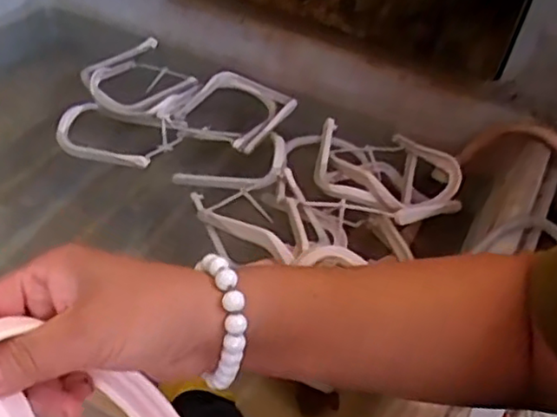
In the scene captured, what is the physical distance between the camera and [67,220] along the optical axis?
1098mm

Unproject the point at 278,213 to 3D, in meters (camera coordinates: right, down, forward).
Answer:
(-0.002, 0.009, 1.032)

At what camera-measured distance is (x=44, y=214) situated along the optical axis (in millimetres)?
1085

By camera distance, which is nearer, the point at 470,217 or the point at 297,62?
the point at 470,217

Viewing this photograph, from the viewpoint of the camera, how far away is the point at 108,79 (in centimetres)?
125.0

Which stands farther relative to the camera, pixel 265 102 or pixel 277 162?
pixel 265 102

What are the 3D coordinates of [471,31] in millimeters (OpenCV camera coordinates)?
(336, -309, 1222)

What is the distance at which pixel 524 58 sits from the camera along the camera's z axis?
1232 millimetres

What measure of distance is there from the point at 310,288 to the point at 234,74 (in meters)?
1.03

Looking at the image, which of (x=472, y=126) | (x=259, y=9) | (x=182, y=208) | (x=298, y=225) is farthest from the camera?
(x=259, y=9)

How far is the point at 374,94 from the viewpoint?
4.129 feet

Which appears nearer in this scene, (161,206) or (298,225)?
(298,225)

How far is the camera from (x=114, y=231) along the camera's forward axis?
44.14 inches

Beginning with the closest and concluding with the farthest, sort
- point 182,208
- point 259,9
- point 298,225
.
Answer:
point 298,225 → point 182,208 → point 259,9

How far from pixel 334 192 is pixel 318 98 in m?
0.32

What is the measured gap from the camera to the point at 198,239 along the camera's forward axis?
1131 millimetres

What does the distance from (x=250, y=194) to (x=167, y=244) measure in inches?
7.87

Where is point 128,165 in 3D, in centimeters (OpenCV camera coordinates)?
(-24.7, -7.1, 105.3)

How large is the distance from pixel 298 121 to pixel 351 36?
0.19m

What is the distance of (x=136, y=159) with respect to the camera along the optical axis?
41.64 inches

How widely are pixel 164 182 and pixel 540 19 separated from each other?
2.345ft

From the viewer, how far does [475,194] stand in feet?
3.73

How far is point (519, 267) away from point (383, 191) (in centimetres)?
65.3
